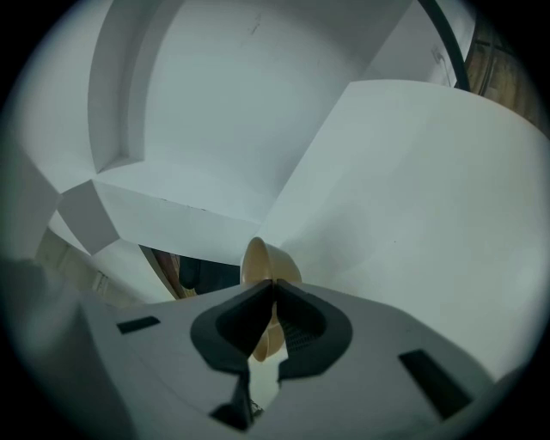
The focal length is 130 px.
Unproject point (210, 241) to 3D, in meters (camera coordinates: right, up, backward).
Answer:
(-0.272, -0.105, -0.521)

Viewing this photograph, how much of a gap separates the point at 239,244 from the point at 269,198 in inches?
9.46

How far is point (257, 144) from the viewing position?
385 mm

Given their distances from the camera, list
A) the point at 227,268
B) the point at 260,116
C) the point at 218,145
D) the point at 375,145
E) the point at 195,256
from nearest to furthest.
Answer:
the point at 375,145
the point at 260,116
the point at 218,145
the point at 195,256
the point at 227,268

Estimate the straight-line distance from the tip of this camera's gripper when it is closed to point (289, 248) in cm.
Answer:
18.6

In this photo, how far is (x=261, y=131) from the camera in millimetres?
358

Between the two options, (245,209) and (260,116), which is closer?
(260,116)

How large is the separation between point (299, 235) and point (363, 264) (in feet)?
0.47

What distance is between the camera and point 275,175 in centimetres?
45.9

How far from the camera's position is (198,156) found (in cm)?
38.5

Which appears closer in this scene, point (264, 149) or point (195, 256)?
point (264, 149)

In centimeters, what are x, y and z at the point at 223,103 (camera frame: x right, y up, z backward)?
(-14.7, 33.3, -29.4)

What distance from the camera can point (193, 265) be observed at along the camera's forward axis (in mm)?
779

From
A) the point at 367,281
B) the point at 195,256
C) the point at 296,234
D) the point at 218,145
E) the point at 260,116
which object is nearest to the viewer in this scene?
the point at 367,281

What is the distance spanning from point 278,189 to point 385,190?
1.284 feet

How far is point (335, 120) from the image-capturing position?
0.733 ft

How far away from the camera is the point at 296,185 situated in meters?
0.32

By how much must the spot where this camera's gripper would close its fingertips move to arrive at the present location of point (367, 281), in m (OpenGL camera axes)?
(0.115, -0.022, -0.015)

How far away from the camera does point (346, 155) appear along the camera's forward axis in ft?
0.62

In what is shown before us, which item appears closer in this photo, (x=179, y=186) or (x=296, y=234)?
(x=296, y=234)

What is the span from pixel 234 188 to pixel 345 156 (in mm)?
380

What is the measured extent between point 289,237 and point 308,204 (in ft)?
0.30

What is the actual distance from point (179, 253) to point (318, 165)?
73.0 centimetres

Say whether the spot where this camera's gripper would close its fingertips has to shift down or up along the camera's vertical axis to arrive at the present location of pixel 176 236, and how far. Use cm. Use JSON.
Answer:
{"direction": "down", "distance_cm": 3.3}

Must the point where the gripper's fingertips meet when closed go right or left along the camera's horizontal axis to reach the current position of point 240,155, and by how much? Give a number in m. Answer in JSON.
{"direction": "left", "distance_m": 0.106}

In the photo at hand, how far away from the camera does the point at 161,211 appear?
0.38m

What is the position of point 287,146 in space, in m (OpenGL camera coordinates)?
(0.044, 0.232, -0.396)
